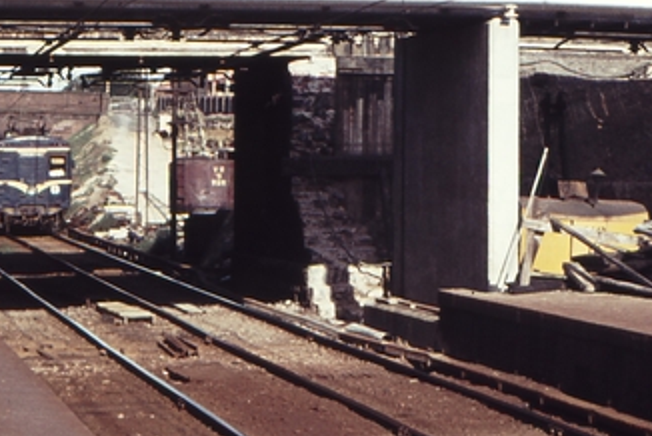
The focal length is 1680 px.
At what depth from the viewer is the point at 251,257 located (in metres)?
38.8

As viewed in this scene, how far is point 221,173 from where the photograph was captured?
5040cm

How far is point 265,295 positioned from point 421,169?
6.99 meters

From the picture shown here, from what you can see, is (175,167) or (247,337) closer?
(247,337)

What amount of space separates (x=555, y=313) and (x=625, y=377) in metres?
2.85

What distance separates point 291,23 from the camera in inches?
1156

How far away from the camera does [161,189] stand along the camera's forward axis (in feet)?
205

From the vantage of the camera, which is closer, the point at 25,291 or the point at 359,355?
the point at 359,355

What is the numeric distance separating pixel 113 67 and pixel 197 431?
25.0 m

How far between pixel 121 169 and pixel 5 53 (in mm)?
31292

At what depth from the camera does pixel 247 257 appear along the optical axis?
129ft

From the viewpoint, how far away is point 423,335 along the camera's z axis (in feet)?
84.7

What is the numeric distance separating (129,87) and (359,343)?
133 ft

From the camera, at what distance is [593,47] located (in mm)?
42594

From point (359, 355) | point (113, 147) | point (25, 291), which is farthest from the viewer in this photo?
point (113, 147)

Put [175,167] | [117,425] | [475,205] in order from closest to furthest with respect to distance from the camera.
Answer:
[117,425]
[475,205]
[175,167]

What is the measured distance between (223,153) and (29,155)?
622 cm

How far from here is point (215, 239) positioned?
43.0m

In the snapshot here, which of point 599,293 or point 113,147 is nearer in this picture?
point 599,293

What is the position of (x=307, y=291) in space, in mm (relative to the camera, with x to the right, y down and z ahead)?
(-355, 1404, 32924)

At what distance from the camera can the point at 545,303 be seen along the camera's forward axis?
22006 millimetres

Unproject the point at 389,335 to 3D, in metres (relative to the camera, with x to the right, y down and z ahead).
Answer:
(1.05, 1.93, 28.04)

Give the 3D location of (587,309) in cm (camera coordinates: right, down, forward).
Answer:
(322, 113, 2073)
